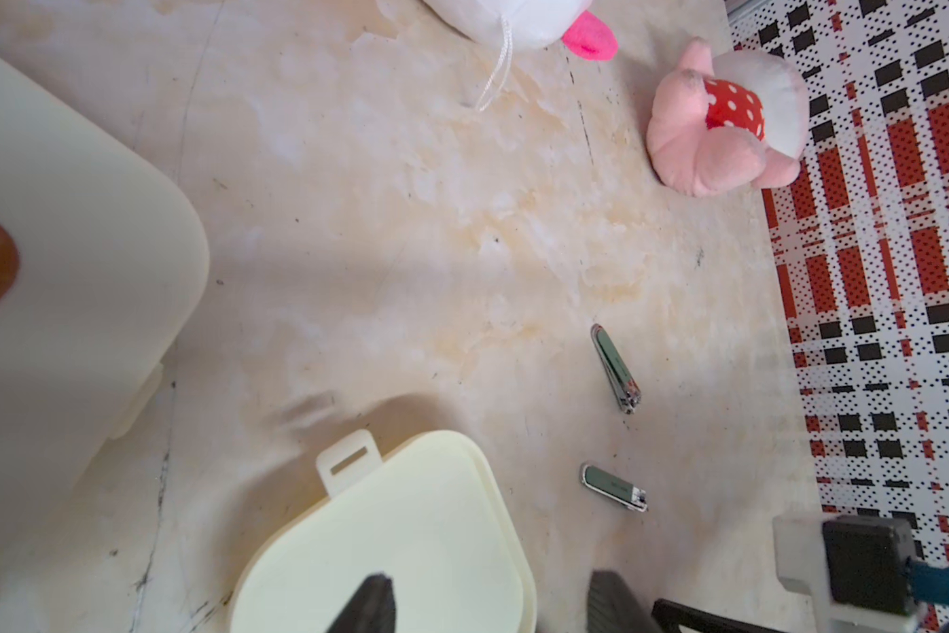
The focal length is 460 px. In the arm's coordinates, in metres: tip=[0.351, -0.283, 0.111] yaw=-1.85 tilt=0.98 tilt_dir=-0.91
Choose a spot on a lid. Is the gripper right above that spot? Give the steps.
Lid: pixel (412, 519)
Going straight down, the gripper lands at: (320, 545)
Gap right in the picture: about 0.037 m
Gap up in the picture: about 0.006 m
Picture right, in the arm's axes = (cos(yaw), sin(yaw)) = (cos(-1.85), sin(-1.85)) = (-0.276, -0.961)
Picture up, in the arm's axes = (-sin(yaw), cos(yaw)) = (0.961, -0.276)
Move = gap right * picture right + gap up * picture up = 0.037 * (-0.276, -0.961) + 0.006 * (0.961, -0.276) = (-0.004, -0.037) m
New position = tip + move = (0.351, -0.283) + (-0.004, -0.037) = (0.347, -0.320) m
Length of the move = sqrt((-0.004)^2 + (-0.037)^2) = 0.037 m
Lined up (within 0.02 m)? 0.037 >= 0.02, so no
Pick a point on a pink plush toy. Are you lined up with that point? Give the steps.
Pink plush toy: pixel (729, 120)
Going straight down, the gripper lands at: (320, 545)
Gap right in the picture: about 0.246 m
Gap up in the picture: about 0.249 m
Picture right, in the arm's axes = (cos(yaw), sin(yaw)) = (cos(-1.85), sin(-1.85)) = (-0.276, -0.961)
Picture up, in the arm's axes = (-sin(yaw), cos(yaw)) = (0.961, -0.276)
Move = gap right * picture right + gap up * picture up = 0.246 * (-0.276, -0.961) + 0.249 * (0.961, -0.276) = (0.171, -0.305) m
New position = tip + move = (0.351, -0.283) + (0.171, -0.305) = (0.522, -0.588) m
Length of the move = sqrt(0.171^2 + (-0.305)^2) = 0.350 m
Lined up (within 0.02 m)? 0.350 >= 0.02, so no
